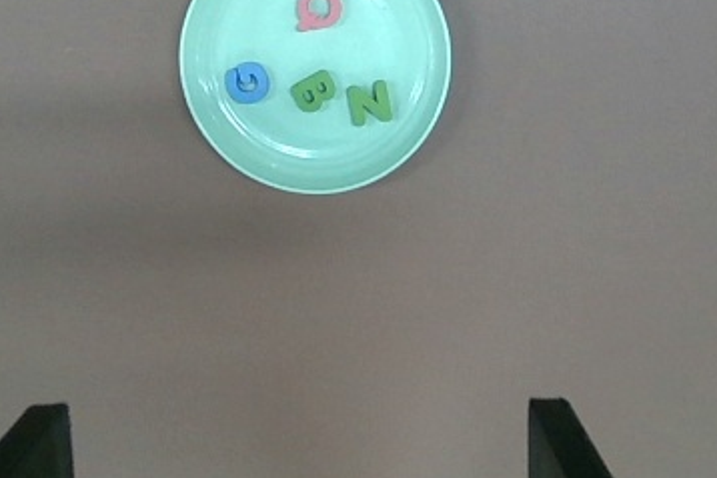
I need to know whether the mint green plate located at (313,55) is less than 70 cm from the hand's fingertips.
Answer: yes
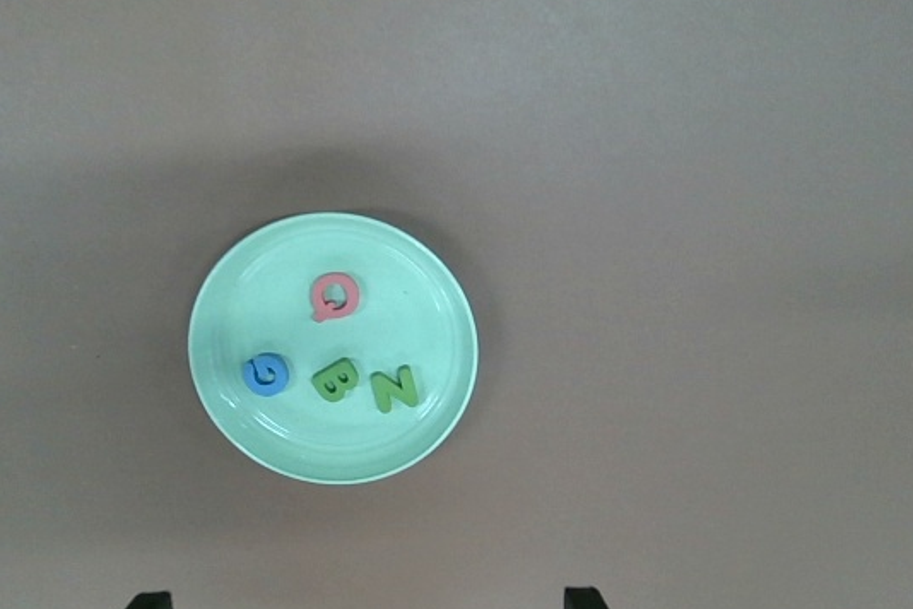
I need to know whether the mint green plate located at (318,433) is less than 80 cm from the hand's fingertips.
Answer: yes
